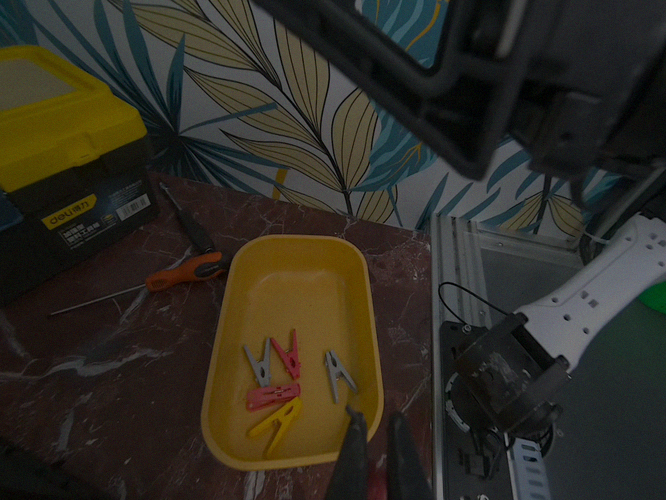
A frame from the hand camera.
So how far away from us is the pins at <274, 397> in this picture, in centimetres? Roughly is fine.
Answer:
34 cm
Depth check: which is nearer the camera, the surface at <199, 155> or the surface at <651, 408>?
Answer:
the surface at <651, 408>
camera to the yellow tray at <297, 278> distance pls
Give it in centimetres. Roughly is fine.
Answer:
46 cm
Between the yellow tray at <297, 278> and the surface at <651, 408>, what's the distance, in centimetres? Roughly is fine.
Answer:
51 cm
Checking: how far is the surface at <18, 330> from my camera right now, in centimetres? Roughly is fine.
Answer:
40 cm
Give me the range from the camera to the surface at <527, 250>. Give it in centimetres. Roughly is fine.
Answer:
53 cm
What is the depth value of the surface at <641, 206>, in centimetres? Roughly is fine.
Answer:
30 cm
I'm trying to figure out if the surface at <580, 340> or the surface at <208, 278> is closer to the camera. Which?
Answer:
the surface at <580, 340>
